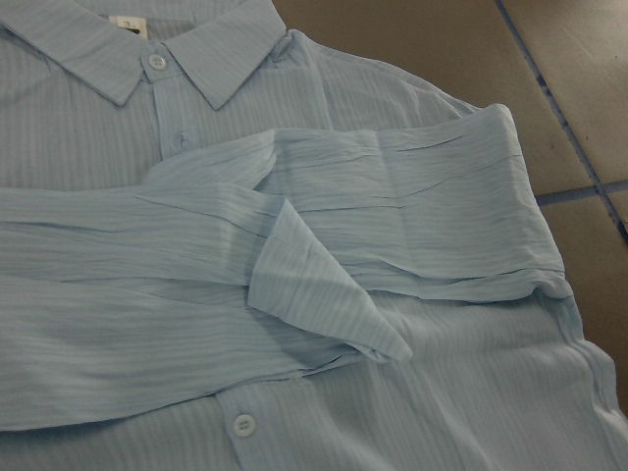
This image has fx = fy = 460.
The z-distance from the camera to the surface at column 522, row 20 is 51 centimetres.
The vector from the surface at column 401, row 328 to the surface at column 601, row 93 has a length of 40 centimetres.
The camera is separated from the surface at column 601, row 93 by 51 centimetres.
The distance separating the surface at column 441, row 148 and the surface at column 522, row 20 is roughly 25 centimetres.
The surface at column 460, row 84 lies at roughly 44 centimetres from the camera.
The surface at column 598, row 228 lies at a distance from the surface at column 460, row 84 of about 18 centimetres.
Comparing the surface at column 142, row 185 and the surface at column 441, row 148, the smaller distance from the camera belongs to the surface at column 142, row 185.
